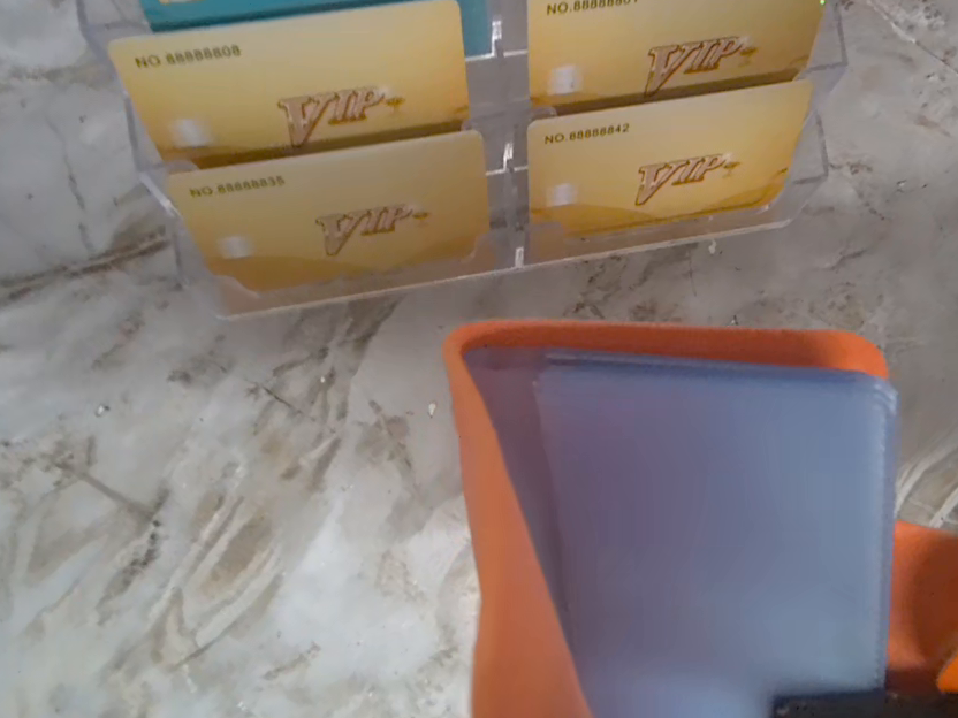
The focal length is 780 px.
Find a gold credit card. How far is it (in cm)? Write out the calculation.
Pixel: (702, 25)
Edges: (529, 50), (822, 12)
Apparent span = √((822 − 529)² + (50 − 12)²) = 295 px
Actual span ≈ 8.5 cm
Depth = focal length × actual span ÷ apparent span = 780 × 8.5 ÷ 295 = 22.5 cm
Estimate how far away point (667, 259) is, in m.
0.268
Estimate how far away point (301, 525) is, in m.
0.248
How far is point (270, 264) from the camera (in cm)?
23.6
